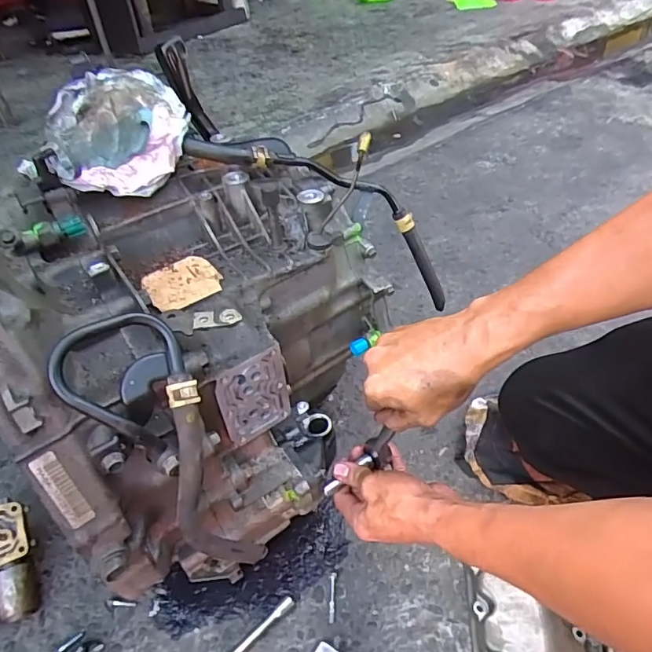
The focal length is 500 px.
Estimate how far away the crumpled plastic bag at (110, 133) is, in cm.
48.5
